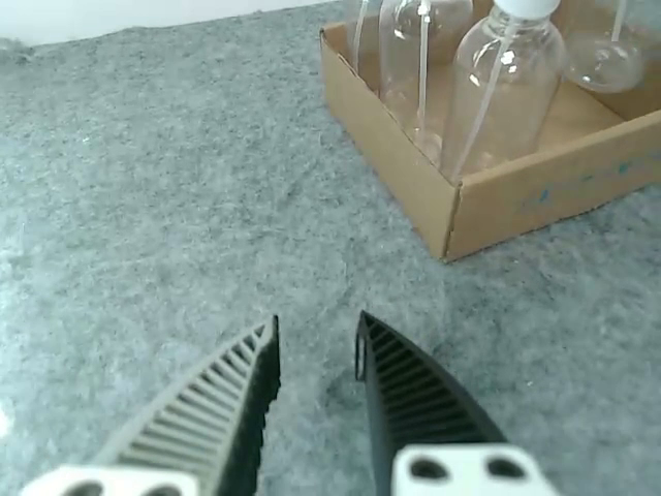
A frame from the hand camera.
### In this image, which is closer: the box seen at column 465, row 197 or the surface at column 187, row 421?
The surface at column 187, row 421.

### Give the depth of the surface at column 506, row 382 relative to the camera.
Approx. 195 millimetres.

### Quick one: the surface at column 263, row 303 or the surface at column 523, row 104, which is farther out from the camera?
The surface at column 263, row 303.

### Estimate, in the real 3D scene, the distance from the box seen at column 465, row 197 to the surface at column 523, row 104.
Approx. 42 millimetres.

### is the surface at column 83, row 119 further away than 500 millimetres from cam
No.

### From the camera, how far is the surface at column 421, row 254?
Approx. 239 millimetres.

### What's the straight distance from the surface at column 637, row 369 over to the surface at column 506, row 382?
Approx. 55 millimetres.

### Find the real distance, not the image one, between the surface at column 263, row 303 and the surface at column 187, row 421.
Approx. 139 millimetres.

